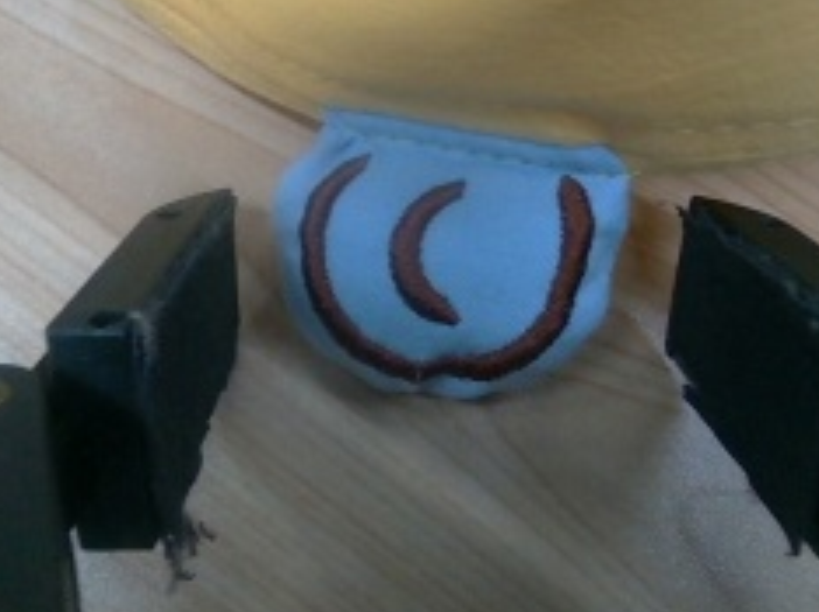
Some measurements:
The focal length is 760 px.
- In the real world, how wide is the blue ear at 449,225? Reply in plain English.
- It measures about 4.1 cm.
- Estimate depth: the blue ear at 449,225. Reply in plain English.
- It's 9.2 cm away.
